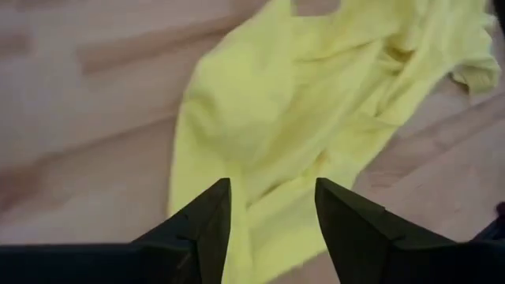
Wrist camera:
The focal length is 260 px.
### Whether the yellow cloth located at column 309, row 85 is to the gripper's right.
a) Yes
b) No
a

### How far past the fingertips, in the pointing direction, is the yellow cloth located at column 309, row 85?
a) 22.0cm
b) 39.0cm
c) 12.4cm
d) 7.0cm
a

